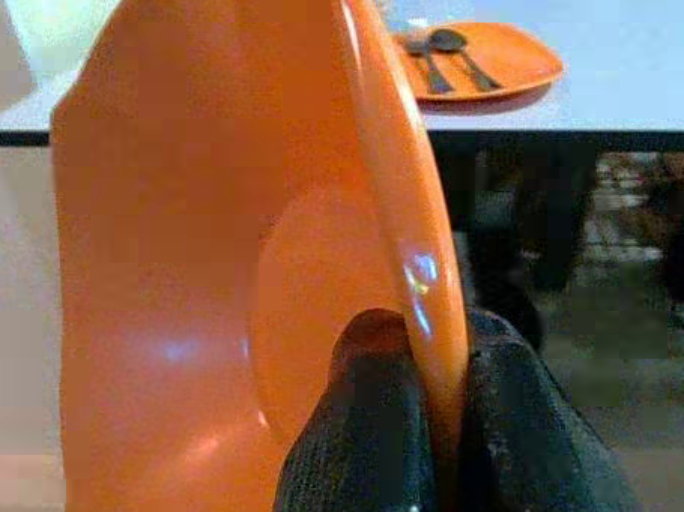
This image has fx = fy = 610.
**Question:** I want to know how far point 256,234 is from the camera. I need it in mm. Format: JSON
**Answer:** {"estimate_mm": 180}

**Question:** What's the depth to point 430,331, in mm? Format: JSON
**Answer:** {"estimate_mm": 71}

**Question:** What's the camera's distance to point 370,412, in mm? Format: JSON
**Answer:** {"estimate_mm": 63}

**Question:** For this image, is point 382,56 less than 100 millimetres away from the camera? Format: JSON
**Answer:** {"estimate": true}

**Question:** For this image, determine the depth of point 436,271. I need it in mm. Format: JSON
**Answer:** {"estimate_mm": 71}

